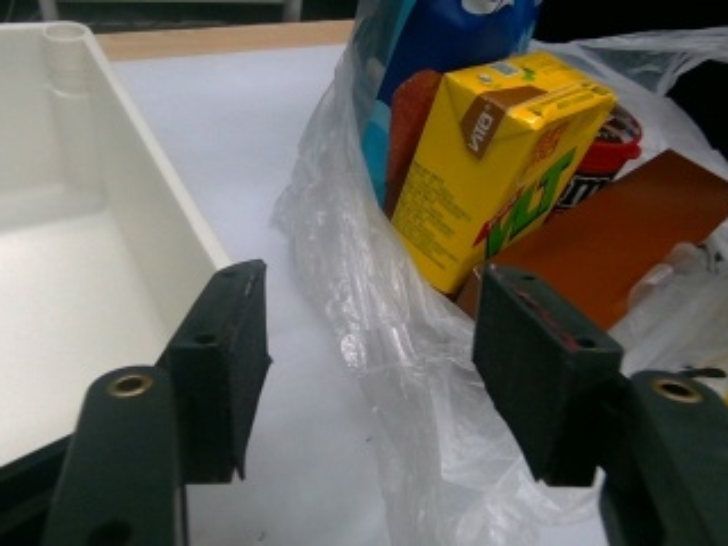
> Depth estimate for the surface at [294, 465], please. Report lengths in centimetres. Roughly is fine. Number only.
18
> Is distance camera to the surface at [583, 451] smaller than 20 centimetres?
Yes
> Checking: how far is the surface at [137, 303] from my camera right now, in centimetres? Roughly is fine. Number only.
21
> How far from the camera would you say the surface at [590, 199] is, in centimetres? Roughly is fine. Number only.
24
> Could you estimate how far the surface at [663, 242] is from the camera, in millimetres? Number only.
225
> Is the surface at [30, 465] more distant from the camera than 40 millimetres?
Yes
